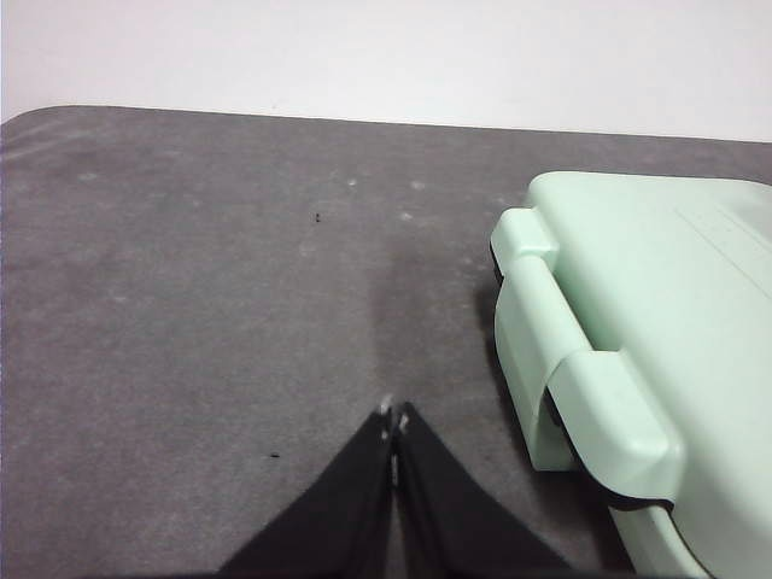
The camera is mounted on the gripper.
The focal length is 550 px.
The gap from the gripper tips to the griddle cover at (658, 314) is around 14.0 centimeters.
